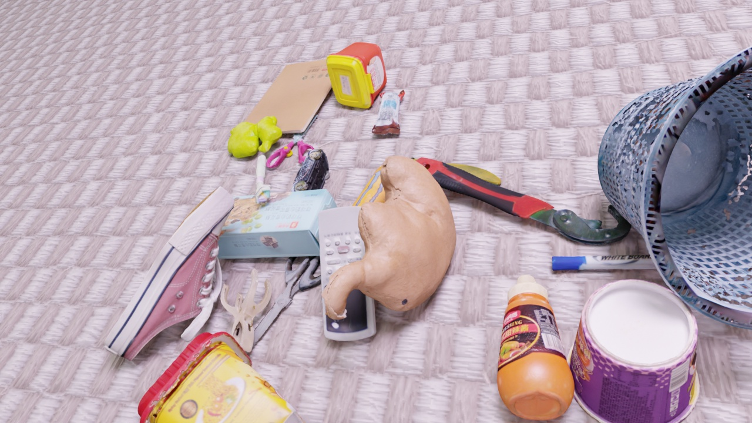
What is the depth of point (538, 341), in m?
0.486
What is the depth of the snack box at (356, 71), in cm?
88.5
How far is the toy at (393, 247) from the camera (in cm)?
58.0
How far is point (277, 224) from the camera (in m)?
0.686
